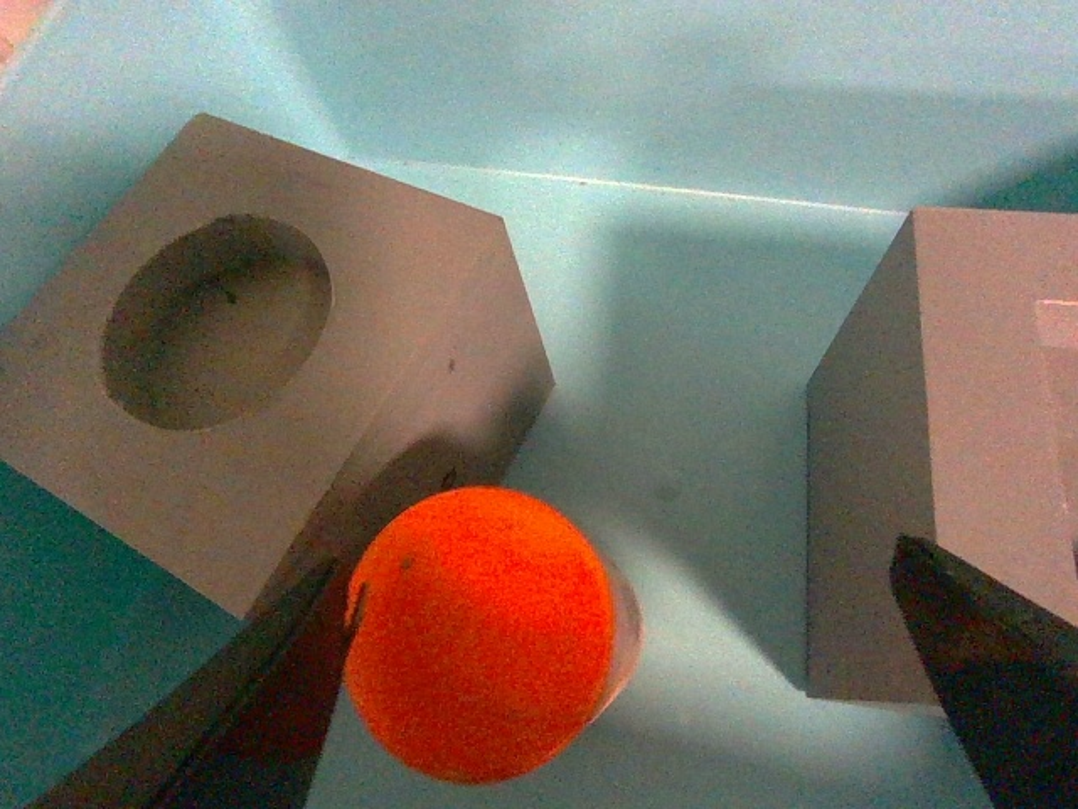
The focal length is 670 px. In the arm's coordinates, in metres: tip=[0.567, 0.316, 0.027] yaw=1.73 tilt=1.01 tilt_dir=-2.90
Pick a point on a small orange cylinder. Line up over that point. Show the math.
Small orange cylinder: pixel (485, 627)
Going straight down, the gripper lands at: (596, 582)
Offset right in the image ≈ -0.018 m
Offset up in the image ≈ -0.007 m
Image right, in the arm's axes = (cos(yaw), sin(yaw)) = (cos(1.73), sin(1.73)) = (-0.159, 0.987)
Image up, in the arm's axes = (-sin(yaw), cos(yaw)) = (-0.987, -0.159)
Move = offset right × image right + offset up × image up = -0.018 × (-0.159, 0.987) + (-0.007) × (-0.987, -0.159) = (0.010, -0.017) m
Target = tip + move = (0.567, 0.316) + (0.010, -0.017) = (0.577, 0.299) m
Distance to move = √(0.010² + (-0.017)²) = 0.01972 m
Lined up to begin with (within 0.02 m)? 0.01972 < 0.02, so yes
